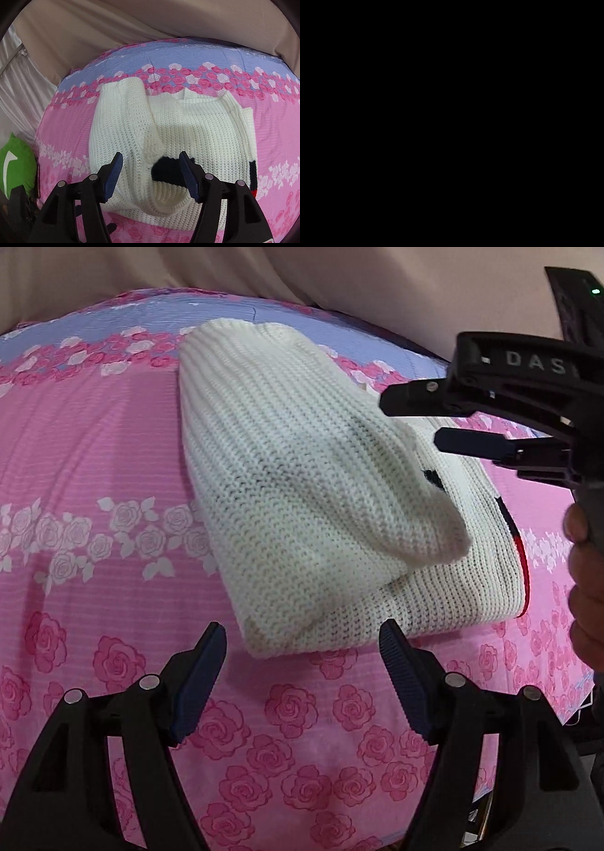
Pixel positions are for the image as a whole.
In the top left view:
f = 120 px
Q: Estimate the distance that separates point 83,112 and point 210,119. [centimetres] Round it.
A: About 37 cm.
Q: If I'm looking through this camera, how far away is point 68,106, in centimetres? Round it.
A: About 40 cm.
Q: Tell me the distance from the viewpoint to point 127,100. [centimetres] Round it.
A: About 22 cm.
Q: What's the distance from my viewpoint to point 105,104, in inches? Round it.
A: About 9 in.
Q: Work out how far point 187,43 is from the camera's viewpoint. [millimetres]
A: About 384 mm.
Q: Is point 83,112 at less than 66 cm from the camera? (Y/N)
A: Y.
